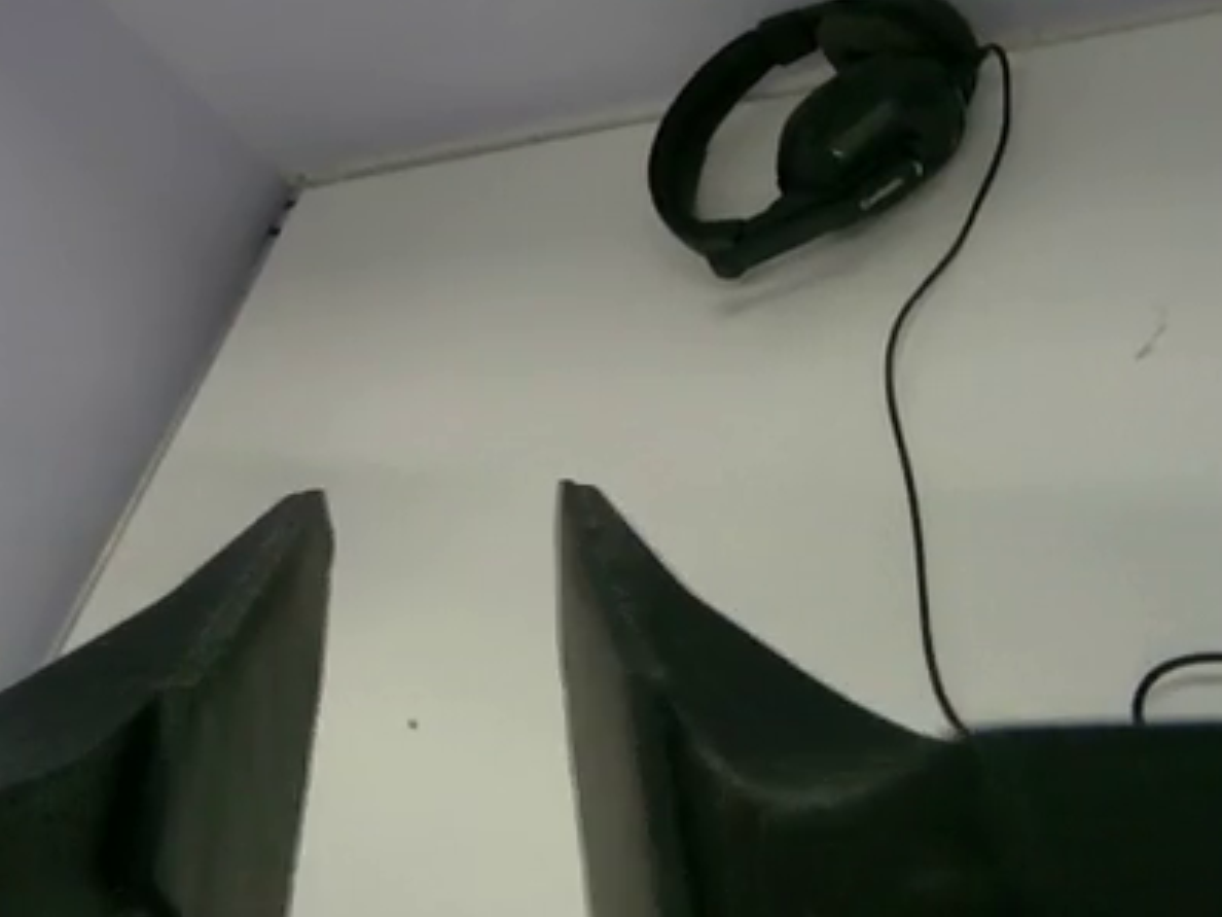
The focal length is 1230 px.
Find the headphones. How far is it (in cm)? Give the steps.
Location: (881, 125)
Opposite edges: (652, 193), (981, 44)
Apparent span = √((981 - 652)² + (193 - 44)²) = 361 px
Actual span ≈ 18.0 cm
Depth = focal length × actual span / apparent span = 1230 × 18.0 / 361 = 61.3 cm
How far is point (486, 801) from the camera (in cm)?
55.1
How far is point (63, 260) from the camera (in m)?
0.896
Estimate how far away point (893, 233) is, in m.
0.604
